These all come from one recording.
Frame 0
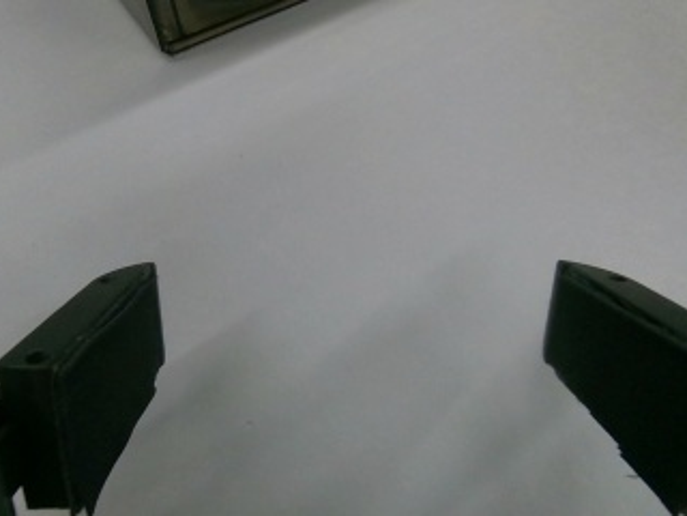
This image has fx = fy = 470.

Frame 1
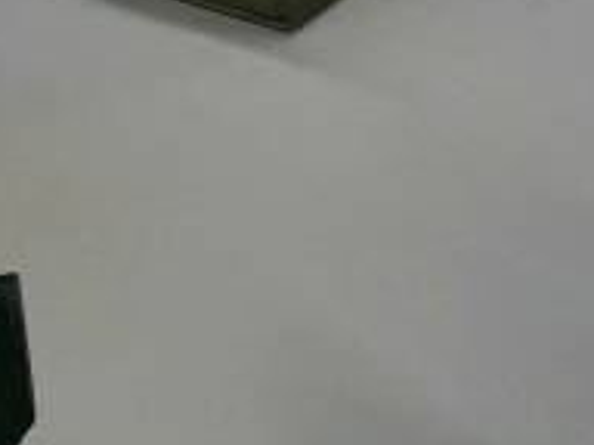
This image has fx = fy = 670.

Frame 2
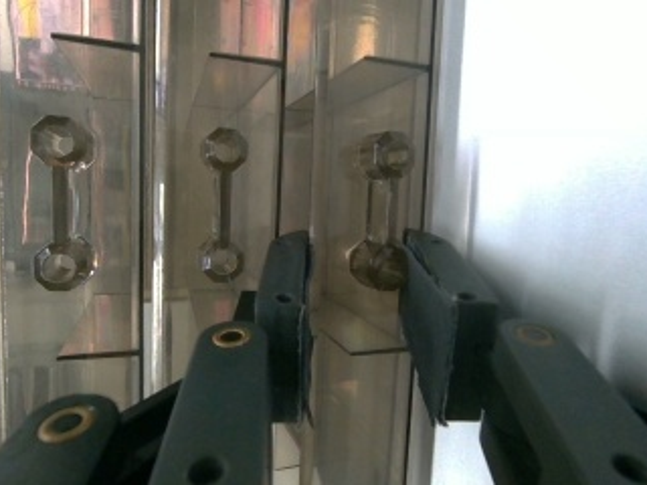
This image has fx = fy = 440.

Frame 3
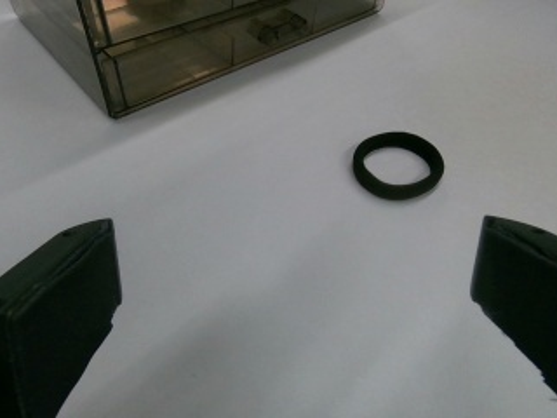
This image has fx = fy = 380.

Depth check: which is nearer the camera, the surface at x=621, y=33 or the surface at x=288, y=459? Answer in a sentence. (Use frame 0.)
The closer one is the surface at x=288, y=459.
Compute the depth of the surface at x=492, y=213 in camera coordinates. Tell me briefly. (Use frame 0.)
Approximately 14.6 cm.
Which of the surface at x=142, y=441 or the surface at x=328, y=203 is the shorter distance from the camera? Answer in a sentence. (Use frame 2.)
The closer one is the surface at x=142, y=441.
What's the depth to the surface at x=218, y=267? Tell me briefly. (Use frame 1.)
19.8 cm from the camera.
